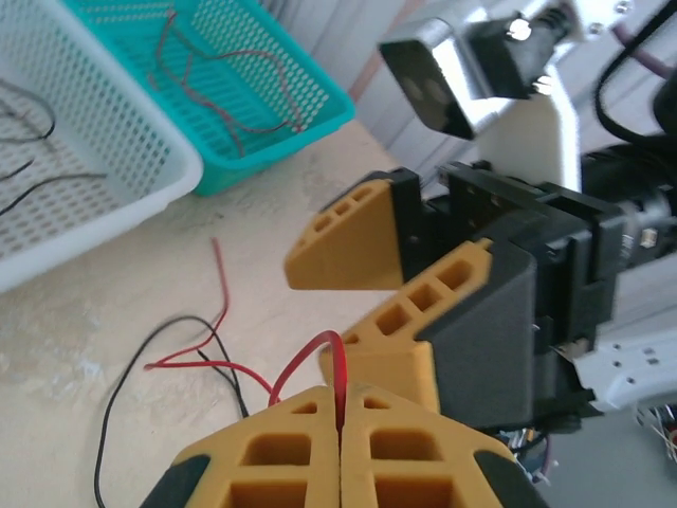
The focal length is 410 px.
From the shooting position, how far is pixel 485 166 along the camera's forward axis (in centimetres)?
18.2

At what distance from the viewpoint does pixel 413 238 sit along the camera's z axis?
20.4cm

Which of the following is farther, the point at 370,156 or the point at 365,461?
the point at 370,156

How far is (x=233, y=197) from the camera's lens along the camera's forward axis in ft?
1.718

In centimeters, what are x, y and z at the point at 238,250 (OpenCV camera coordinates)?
(-11.3, -0.1, 48.8)

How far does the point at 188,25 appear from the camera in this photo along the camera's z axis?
63.6 centimetres

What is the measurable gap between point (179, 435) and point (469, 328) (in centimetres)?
33.5

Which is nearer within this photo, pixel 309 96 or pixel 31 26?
pixel 31 26

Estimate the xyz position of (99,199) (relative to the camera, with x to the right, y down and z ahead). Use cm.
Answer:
(-24.5, -5.4, 42.8)

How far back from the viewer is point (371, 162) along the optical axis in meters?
0.708

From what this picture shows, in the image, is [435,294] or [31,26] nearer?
[435,294]

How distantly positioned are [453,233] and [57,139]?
1.458ft

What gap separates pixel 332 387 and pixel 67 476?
0.334 m

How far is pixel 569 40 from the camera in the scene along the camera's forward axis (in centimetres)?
13.0

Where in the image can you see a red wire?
[340,373]

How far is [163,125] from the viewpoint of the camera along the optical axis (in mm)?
392

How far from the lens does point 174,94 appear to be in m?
0.557

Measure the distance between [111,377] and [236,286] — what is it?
15.2cm

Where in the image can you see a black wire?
(111, 402)
